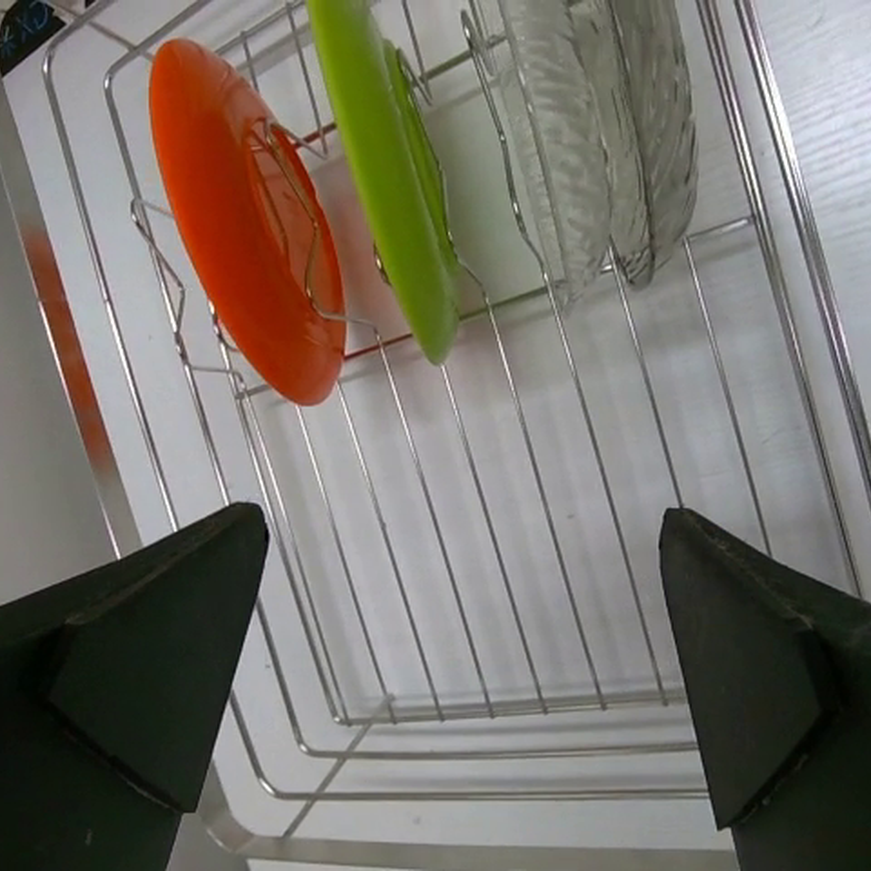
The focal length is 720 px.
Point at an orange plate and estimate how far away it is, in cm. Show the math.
Pixel: (249, 216)
Edges: (173, 40), (326, 395)
Size in pixels = sqrt((326 - 173)^2 + (395 - 40)^2) = 387 px
True size: about 14.3 cm
Depth = focal length * true size / size in pixels = 720 * 14.3 / 387 = 26.6 cm
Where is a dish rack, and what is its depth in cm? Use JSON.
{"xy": [463, 616], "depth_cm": 38.4}
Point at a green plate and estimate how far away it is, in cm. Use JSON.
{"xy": [394, 167], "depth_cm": 21.7}
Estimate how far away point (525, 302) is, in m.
0.342
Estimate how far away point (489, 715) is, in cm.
38.7
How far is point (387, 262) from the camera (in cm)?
22.2
